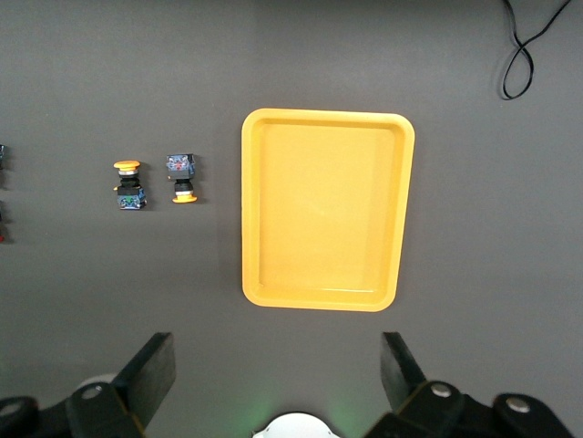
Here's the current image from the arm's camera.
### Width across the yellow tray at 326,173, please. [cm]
Approximately 26.2 cm.

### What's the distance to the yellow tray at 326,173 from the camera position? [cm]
Approximately 58.2 cm.

